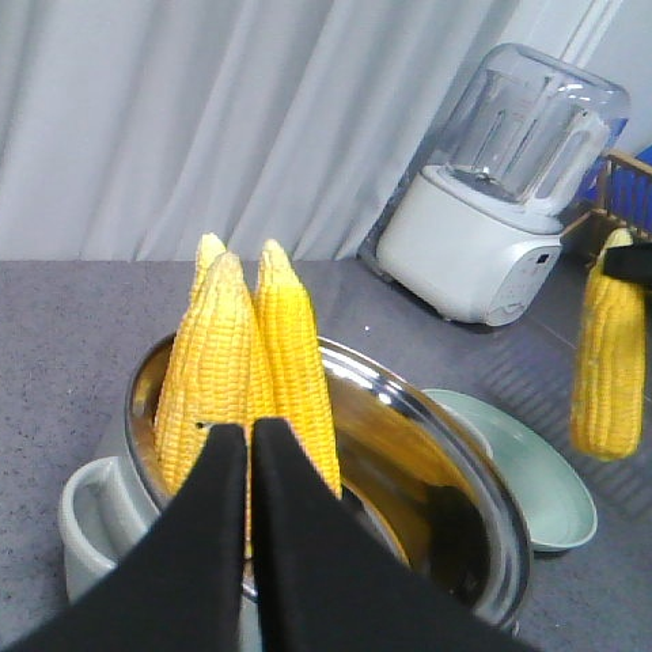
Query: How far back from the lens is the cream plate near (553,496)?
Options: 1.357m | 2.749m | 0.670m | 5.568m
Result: 0.670m
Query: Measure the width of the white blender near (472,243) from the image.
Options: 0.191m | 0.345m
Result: 0.191m
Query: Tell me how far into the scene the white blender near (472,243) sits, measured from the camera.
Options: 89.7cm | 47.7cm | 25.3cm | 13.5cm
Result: 89.7cm
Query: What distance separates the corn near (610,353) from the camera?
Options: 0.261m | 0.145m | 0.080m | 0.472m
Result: 0.472m
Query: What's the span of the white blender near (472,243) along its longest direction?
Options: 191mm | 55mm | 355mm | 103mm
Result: 355mm
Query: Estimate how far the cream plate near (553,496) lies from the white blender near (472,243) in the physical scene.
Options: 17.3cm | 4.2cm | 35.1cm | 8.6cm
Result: 35.1cm
